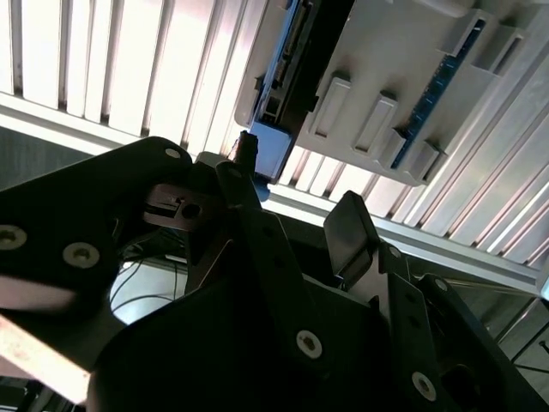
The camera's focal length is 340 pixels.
Depth estimate for pixel column 39, row 53, please. I need it in cm. Digits only. 29.9
Looking at this photo, what's the depth of pixel column 454, row 111 in cm? Digits only. 31.5
Work out how far pixel column 530, row 149 is from pixel column 286, row 320. I need it in cm. Digits only. 38.3
What depth does the camera see pixel column 530, row 149 at in cm? Digits only. 34.0
Estimate the camera's range to pixel column 352, row 358. I need it in cm. Digits only. 7.6
